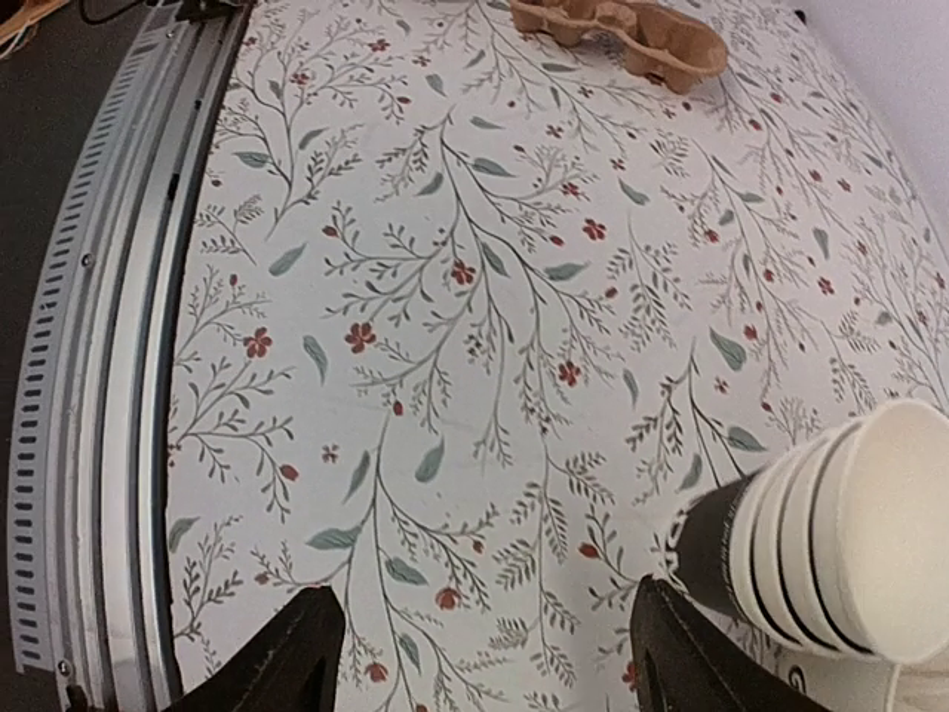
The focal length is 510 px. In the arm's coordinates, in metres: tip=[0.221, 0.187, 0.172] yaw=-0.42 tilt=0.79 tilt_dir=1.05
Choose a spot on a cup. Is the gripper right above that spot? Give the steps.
Cup: at (881, 493)
Going straight down, the gripper lands at: (450, 561)
Gap right in the image ≈ 0.125 m
Gap up in the image ≈ 0.013 m
Image right, in the arm's axes = (cos(yaw), sin(yaw)) = (cos(-0.42), sin(-0.42)) = (0.913, -0.408)
Image up, in the arm's axes = (-sin(yaw), cos(yaw)) = (0.408, 0.913)
Move = gap right × image right + gap up × image up = 0.125 × (0.913, -0.408) + 0.013 × (0.408, 0.913) = (0.119, -0.039) m
Goal = tip + move = (0.221, 0.187) + (0.119, -0.039) = (0.340, 0.148) m
Distance to move = √(0.119² + (-0.039)²) = 0.125 m
Lined up (within 0.02 m)? 0.125 ≥ 0.02, so no
